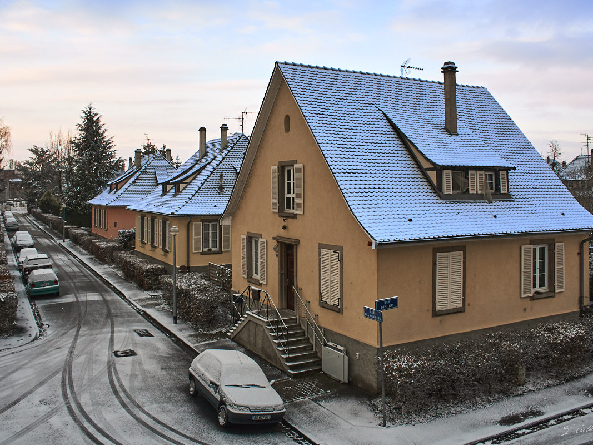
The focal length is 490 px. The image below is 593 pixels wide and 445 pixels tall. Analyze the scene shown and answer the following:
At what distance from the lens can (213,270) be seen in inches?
911

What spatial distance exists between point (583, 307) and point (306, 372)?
9.74 m

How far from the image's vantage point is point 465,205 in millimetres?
14373

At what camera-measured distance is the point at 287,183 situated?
1636cm

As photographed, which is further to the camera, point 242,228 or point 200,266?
point 200,266

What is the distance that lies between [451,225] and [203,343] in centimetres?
905

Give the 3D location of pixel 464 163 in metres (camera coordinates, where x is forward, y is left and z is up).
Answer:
(14.49, -4.88, 1.70)

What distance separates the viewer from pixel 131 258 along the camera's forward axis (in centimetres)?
2955

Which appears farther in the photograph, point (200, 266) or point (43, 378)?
point (200, 266)

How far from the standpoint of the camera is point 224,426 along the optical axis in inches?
418

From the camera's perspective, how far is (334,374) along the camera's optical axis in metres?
13.3

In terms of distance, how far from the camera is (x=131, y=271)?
91.8 feet

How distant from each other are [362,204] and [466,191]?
3.87 meters

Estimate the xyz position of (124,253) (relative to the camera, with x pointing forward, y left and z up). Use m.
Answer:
(32.13, 11.27, -2.06)

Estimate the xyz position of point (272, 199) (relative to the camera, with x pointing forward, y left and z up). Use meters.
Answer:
(16.89, 0.84, 0.77)

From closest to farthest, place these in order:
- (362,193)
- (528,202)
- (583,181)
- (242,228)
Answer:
(362,193)
(528,202)
(242,228)
(583,181)

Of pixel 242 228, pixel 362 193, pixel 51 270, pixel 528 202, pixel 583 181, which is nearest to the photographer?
pixel 362 193

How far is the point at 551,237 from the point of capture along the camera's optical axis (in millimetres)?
15698

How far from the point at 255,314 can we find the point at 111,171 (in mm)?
46367

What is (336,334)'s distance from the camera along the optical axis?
539 inches

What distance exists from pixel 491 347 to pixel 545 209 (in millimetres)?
5583

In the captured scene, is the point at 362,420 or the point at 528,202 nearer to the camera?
the point at 362,420

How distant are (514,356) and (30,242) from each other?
3747cm
